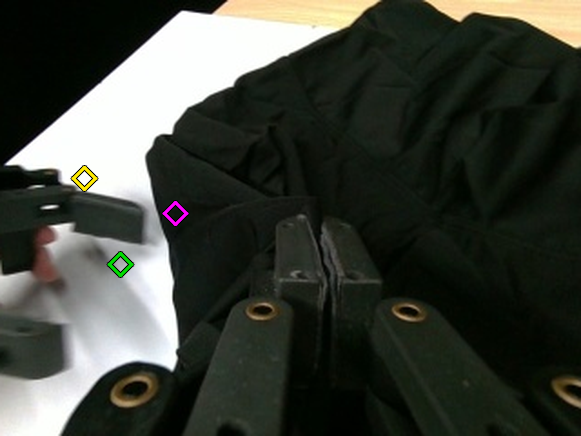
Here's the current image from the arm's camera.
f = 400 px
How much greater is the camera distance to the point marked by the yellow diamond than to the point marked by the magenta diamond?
I'd say 0.110 metres.

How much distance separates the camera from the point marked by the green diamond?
About 0.231 metres from the camera.

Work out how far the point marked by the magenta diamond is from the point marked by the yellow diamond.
It's about 0.156 metres.

